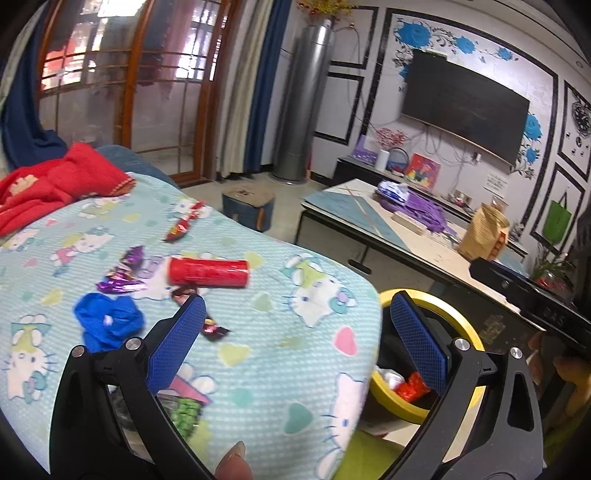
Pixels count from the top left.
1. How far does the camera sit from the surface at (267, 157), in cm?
246.8 centimetres or so.
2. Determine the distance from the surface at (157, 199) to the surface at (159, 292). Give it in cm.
It comes to 25.4 centimetres.
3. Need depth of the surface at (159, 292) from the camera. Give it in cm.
Roughly 22.0 centimetres.
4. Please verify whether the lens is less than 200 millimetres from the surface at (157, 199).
No.
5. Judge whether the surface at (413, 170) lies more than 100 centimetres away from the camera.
Yes.
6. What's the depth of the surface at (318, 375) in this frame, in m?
Around 0.172 metres.
